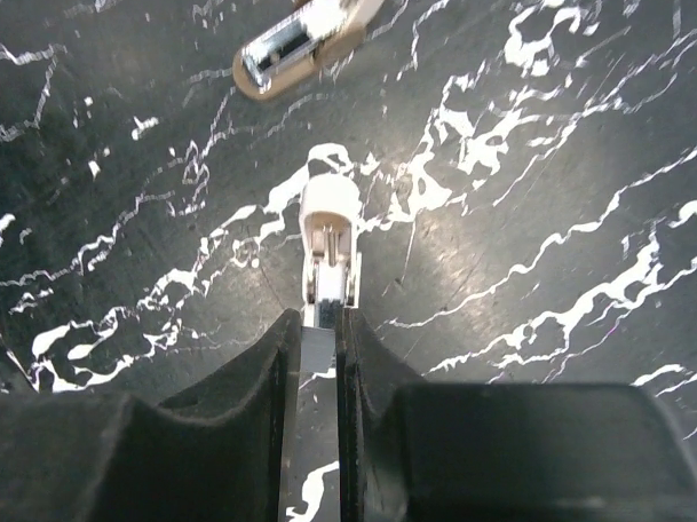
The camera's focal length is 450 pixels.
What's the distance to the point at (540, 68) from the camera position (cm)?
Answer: about 22 cm
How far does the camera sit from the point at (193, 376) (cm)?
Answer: about 24 cm
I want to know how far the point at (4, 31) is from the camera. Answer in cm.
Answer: about 23 cm
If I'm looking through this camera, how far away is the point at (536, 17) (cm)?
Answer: about 22 cm
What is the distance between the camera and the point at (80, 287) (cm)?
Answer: about 24 cm
